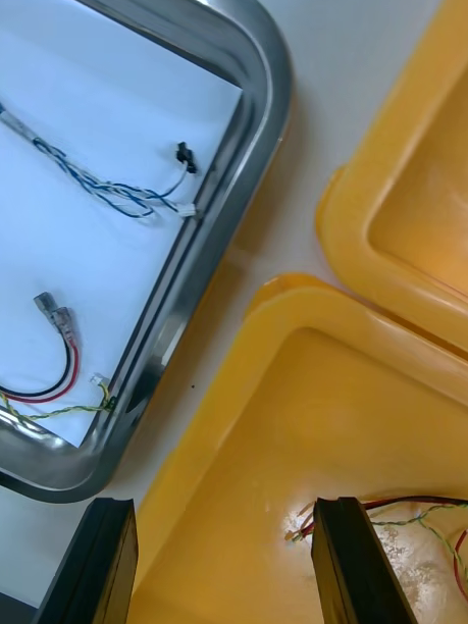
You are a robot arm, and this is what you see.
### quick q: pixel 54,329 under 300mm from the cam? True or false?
true

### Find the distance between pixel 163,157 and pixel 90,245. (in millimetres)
~58mm

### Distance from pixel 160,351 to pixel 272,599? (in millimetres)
About 196mm apart.

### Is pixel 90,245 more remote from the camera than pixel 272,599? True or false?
false

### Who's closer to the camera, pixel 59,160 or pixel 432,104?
Pixel 432,104 is nearer.

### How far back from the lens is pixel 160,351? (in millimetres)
Depth: 187mm.

